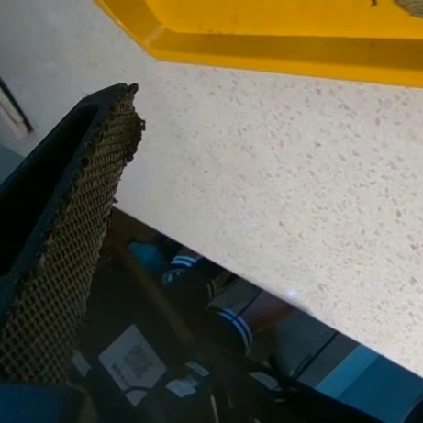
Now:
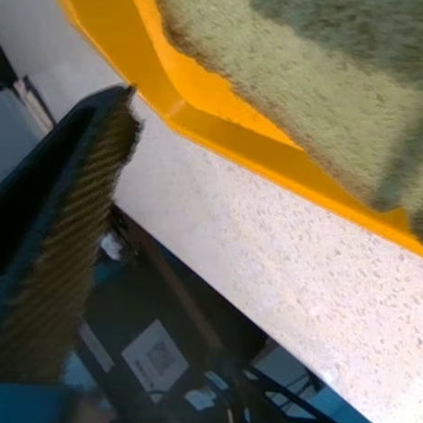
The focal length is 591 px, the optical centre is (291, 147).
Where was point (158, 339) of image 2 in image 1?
[134, 343]
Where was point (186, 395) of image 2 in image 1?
[168, 385]
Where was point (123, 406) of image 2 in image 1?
[101, 407]
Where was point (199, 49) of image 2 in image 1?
out of view
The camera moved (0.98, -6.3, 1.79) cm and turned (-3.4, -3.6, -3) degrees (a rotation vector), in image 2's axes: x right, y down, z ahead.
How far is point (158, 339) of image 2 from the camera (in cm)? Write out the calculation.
In image 1: (134, 343)
Lens distortion: small
With the camera's turn undone = (134, 343) rotated by (3.4, 3.6, 3) degrees = (167, 295)
Disparity in y = 295 - 339 = -44 px
Pixels from centre = 295 - 147 = 148 px
Depth = (focal length * move down - pixels from centre * move ahead) / disparity = (591 * (-6.3) - 148 * 1.79) / (-44) = (-3723.3 - 264.92) / (-44) = -3988.22 / (-44) = 90.6 cm
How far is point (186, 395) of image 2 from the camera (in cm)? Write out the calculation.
In image 1: (168, 385)
Lens distortion: small
With the camera's turn undone = (168, 385) rotated by (3.4, 3.6, 3) degrees = (198, 337)
Disparity in y = 337 - 395 = -58 px
Pixels from centre = 337 - 147 = 190 px
Depth = (focal length * move down - pixels from centre * move ahead) / disparity = (591 * (-6.3) - 190 * 1.79) / (-58) = (-3723.3 - 340.1) / (-58) = -4063.4 / (-58) = 70.1 cm
